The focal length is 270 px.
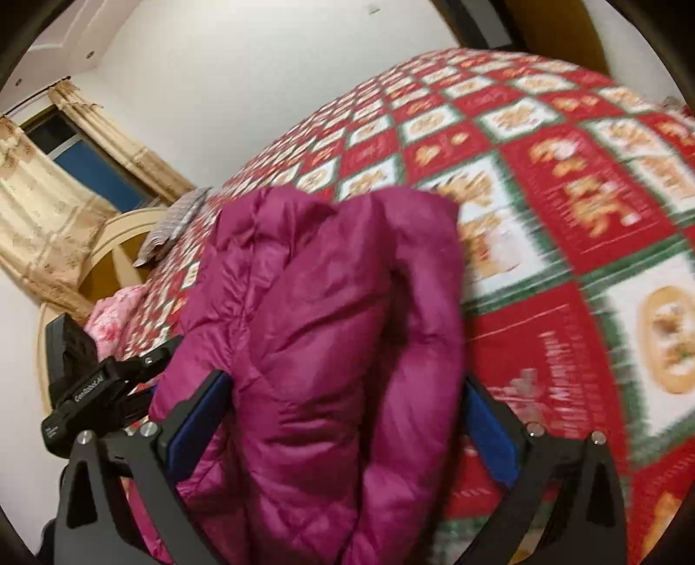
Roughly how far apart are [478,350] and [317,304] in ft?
0.263

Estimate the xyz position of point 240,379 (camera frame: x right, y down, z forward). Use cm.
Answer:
(-4.0, 3.2, 9.8)

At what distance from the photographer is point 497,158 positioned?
0.570 ft

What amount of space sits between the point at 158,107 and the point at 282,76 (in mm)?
981

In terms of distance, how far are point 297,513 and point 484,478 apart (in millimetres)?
75

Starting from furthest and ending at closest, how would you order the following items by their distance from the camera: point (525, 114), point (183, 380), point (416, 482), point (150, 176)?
point (150, 176), point (525, 114), point (183, 380), point (416, 482)

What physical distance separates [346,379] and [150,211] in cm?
200.4

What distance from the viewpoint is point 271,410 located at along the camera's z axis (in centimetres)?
8.6

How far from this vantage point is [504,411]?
75 millimetres

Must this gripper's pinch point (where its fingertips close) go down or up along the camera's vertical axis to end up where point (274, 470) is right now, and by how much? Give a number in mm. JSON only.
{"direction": "down", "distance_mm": 25}

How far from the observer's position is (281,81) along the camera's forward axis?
139.4cm

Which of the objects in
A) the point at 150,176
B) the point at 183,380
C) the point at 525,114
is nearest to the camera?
the point at 183,380

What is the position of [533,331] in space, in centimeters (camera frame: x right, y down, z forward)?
(9.0, 1.5, 10.1)

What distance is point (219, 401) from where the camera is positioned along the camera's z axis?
0.316 feet

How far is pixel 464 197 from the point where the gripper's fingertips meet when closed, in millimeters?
153

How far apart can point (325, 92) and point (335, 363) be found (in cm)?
205.7

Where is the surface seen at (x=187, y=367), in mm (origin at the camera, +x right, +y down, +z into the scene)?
(-80, 35, 120)

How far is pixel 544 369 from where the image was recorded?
0.089 m

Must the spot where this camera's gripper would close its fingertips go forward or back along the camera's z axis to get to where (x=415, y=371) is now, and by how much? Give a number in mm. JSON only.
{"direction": "back", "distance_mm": 33}

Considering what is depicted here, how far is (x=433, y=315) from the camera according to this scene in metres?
0.103

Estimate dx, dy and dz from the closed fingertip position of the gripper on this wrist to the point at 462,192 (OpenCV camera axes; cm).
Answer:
(9.3, -11.9, 5.1)

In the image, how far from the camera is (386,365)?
102mm

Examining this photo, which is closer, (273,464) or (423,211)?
(273,464)

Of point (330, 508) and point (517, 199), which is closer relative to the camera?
point (330, 508)

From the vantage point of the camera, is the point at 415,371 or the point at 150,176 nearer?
the point at 415,371

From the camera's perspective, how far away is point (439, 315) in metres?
0.103

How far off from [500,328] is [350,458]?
0.295 feet
